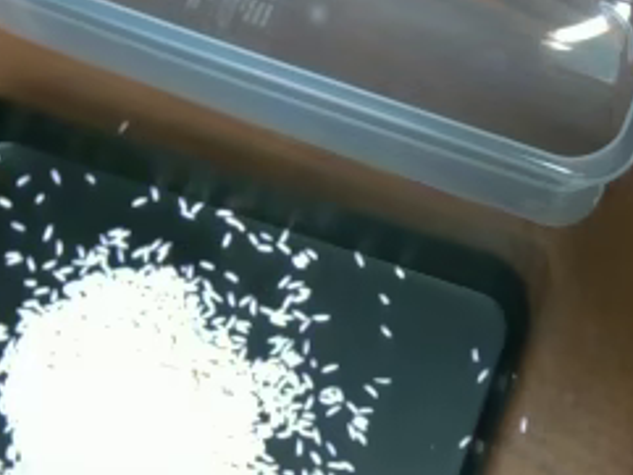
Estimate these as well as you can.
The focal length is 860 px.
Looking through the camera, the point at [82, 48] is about 40.1cm away.
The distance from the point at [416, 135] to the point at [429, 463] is 13.4cm.
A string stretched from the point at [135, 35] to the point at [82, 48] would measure 8.6cm.
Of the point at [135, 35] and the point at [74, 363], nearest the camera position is the point at [135, 35].
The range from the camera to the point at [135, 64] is 38.5cm.
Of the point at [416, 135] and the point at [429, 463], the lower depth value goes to the point at [416, 135].
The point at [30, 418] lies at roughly 38.6cm from the camera.
